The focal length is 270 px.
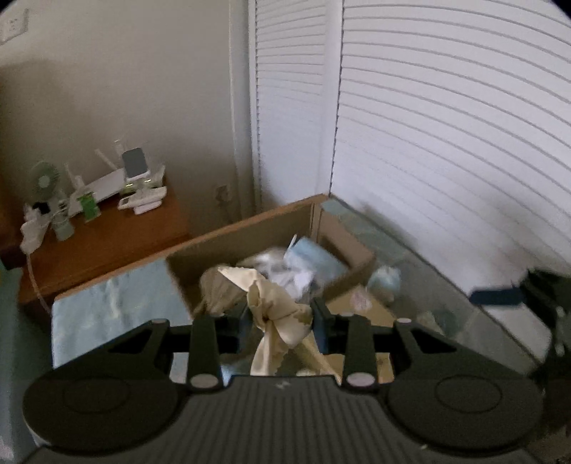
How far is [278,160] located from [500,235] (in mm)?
669

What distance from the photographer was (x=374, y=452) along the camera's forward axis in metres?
0.036

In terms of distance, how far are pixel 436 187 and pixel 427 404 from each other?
37.6cm

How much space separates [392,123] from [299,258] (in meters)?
0.264

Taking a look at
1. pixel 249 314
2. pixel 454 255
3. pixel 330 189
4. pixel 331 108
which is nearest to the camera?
pixel 249 314

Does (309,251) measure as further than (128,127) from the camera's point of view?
No

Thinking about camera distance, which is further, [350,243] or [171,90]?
[171,90]

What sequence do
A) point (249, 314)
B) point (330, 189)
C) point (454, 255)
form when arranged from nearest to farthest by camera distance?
point (249, 314) → point (454, 255) → point (330, 189)

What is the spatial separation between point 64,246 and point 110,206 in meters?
0.182

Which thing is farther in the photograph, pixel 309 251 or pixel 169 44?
pixel 169 44

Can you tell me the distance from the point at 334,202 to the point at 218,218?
0.661m

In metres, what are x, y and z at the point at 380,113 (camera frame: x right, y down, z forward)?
(0.160, -0.209, 0.385)

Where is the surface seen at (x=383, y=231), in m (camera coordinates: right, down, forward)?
(0.186, -0.015, 0.479)

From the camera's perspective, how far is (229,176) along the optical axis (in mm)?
993

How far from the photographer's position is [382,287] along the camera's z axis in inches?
12.11

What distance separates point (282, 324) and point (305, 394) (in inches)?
2.90

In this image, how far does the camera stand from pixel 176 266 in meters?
0.312

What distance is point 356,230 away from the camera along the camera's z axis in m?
0.451

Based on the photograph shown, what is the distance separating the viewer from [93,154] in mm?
645

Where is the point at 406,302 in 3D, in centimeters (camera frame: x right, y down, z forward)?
(16.5, 8.5, 32.5)

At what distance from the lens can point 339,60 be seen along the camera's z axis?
39.8cm

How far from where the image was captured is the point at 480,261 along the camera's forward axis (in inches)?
12.27

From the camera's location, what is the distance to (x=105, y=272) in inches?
18.31
